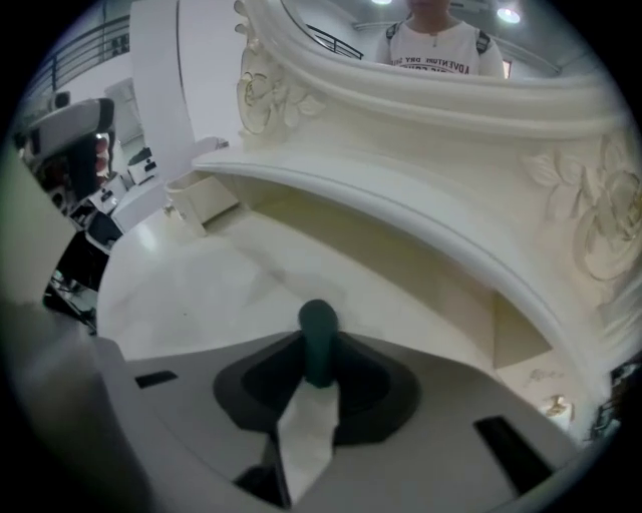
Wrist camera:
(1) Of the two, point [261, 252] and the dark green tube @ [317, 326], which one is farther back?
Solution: point [261, 252]
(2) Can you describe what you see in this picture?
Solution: A gripper is held over a white dressing table with carved flowers and a mirror, in which a person in a white top is partly reflected.
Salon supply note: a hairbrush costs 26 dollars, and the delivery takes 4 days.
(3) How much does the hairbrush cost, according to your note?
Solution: The hairbrush costs 26 dollars.
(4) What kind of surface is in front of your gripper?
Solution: It is a smooth, glossy white tabletop.
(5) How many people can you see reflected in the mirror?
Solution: One person.
